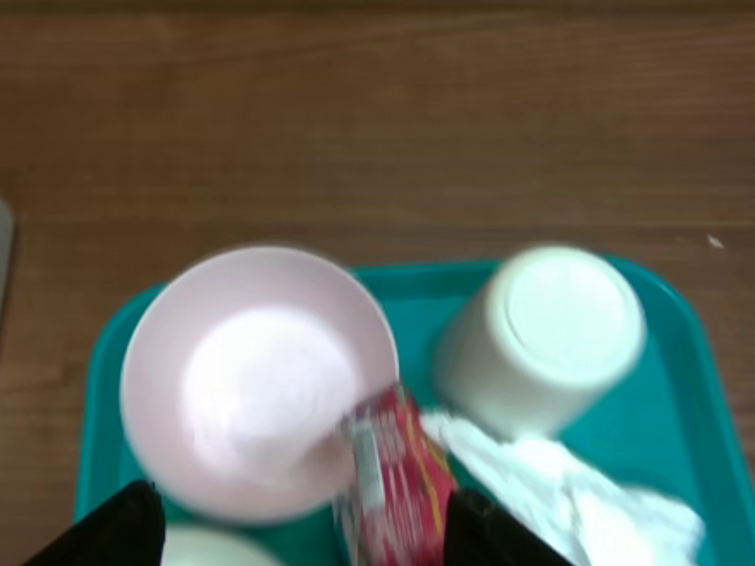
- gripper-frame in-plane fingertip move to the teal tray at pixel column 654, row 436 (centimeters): right by 17; down by 10
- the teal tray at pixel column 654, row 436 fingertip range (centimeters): 24
